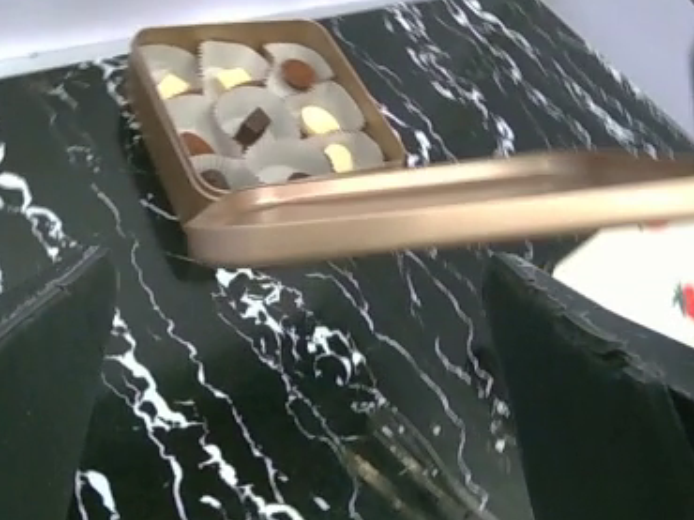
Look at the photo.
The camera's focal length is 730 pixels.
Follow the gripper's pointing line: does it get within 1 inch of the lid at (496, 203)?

Nope

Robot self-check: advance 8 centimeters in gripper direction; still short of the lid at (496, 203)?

Nope

